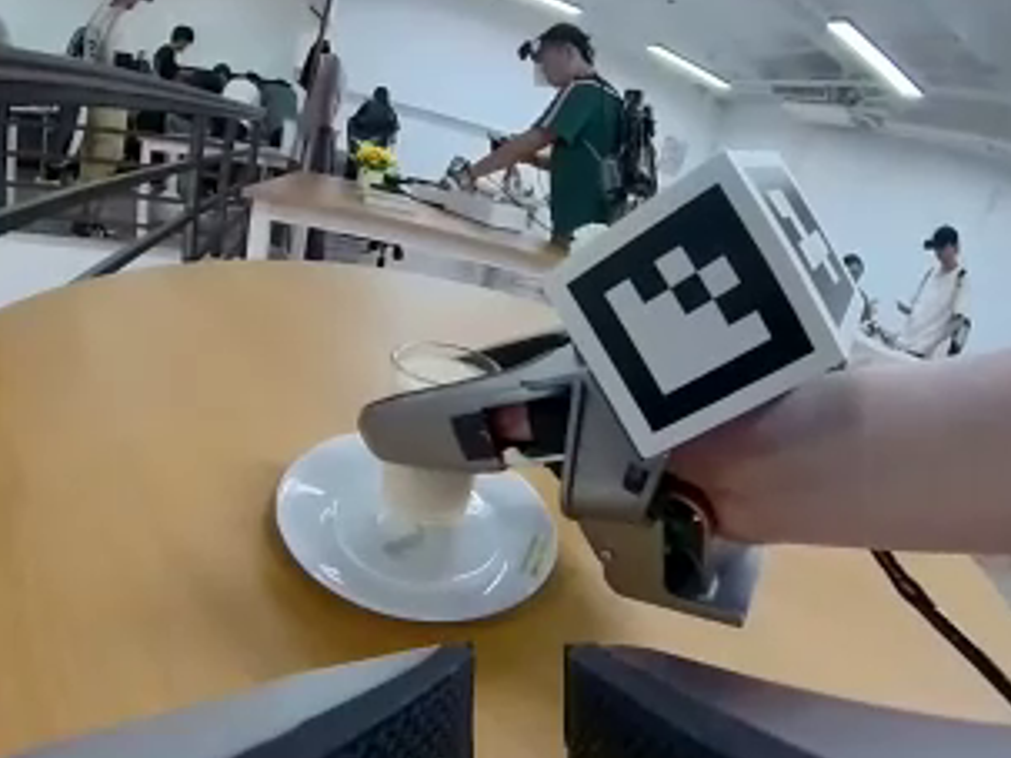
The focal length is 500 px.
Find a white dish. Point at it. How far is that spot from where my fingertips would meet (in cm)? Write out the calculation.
Where the fingertips would meet: at (556, 636), depth ≈ 11.0 cm
White dish: at (468, 569), depth ≈ 24.6 cm
Ahead = object depth - fingertip depth = 24.6 - 11.0 = 13.6 cm
Right of the fingertips ≈ -3.5 cm
Down from the fingertips ≈ 2.9 cm
Total distance = √(ahead² + right² + down²) = √(13.6² + (-3.5)² + 2.9²) = 14.3 cm
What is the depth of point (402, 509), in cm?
24.9
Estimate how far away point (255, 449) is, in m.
0.29
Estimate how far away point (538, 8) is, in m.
5.00
